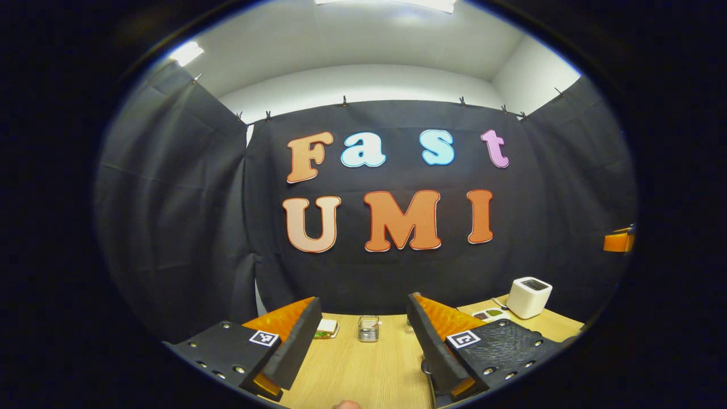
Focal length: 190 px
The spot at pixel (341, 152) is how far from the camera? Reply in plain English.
From the lens, the spot at pixel (341, 152) is about 85.5 cm away.
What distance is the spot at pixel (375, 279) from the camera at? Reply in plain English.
The depth of the spot at pixel (375, 279) is 83.0 cm.
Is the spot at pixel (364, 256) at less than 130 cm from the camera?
Yep
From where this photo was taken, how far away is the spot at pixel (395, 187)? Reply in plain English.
The z-distance from the camera to the spot at pixel (395, 187) is 81.7 cm.
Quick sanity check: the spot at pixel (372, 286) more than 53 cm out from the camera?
Yep
